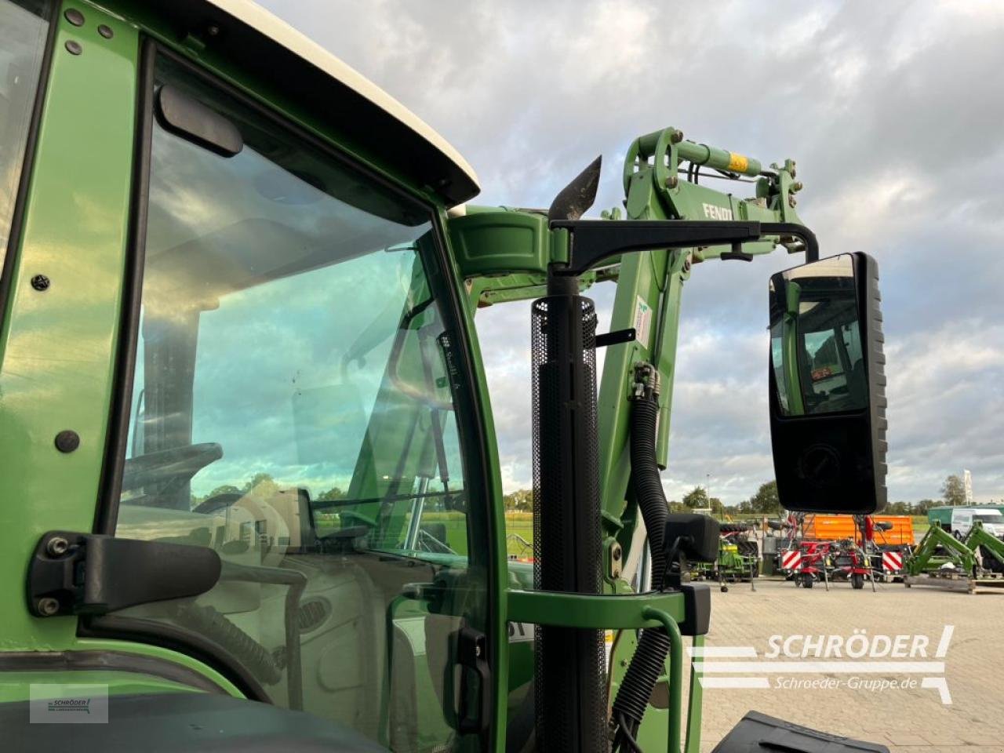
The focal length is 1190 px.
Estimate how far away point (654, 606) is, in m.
2.036
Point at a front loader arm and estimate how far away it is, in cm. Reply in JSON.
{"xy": [667, 281], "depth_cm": 315.0}
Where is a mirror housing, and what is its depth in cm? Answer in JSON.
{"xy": [828, 387], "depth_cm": 205.0}
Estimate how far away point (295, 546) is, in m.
1.844
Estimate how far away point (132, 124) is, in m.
1.655
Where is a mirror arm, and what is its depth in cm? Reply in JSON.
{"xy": [665, 236], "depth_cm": 206.2}
